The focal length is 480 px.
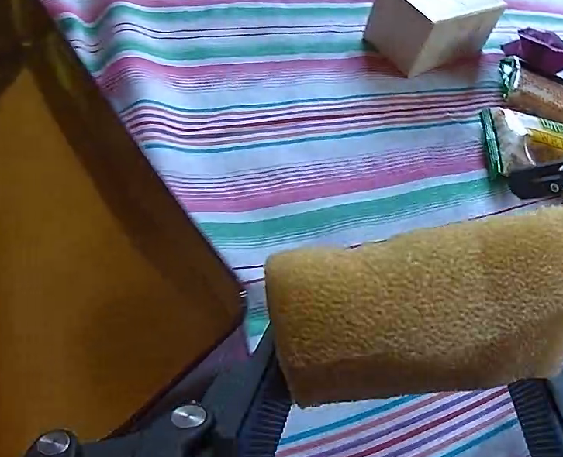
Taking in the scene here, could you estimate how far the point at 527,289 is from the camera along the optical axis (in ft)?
0.237

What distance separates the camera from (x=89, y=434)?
17.3 centimetres

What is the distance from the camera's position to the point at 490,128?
0.279m

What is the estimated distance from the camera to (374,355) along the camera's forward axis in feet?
0.256

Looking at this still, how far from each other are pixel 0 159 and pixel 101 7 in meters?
0.138

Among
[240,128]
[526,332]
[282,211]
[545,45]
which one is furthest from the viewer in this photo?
[545,45]

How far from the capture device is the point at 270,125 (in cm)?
26.6

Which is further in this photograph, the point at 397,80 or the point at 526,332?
the point at 397,80

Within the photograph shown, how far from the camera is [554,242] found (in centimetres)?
7.3

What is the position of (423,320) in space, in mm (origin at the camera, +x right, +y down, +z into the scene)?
(23, 16, 76)

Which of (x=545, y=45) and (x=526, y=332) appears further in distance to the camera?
(x=545, y=45)

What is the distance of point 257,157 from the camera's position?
0.826ft

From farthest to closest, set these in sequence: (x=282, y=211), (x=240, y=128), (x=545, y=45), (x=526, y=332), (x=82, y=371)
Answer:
1. (x=545, y=45)
2. (x=240, y=128)
3. (x=282, y=211)
4. (x=82, y=371)
5. (x=526, y=332)

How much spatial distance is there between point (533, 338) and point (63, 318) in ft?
0.620

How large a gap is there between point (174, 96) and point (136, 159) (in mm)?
98

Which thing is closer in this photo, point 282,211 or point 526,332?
point 526,332

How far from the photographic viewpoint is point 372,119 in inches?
11.07

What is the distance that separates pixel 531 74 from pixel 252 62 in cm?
20.5

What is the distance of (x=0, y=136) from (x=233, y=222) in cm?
15.3

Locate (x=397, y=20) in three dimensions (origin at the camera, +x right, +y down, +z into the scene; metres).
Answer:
(0.074, -0.141, 0.294)

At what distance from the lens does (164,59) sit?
0.917 feet

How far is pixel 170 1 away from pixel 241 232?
0.664 ft

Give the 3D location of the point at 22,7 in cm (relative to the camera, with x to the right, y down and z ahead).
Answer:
(-17.7, -13.3, 25.2)
